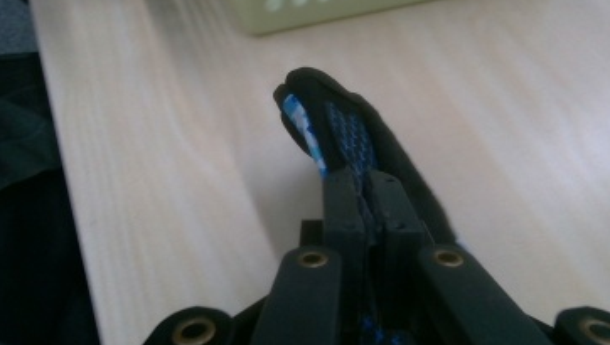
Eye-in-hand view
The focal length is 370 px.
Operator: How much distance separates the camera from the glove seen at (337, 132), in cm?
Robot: 10.9 centimetres
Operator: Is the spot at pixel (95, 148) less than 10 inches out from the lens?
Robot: Yes
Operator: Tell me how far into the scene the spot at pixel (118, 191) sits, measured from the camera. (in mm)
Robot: 158 millimetres
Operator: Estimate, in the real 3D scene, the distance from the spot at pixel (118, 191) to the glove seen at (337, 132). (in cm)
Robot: 10.3 centimetres
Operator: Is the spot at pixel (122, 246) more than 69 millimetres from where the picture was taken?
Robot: Yes
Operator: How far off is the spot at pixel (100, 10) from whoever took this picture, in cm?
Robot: 20.4 centimetres
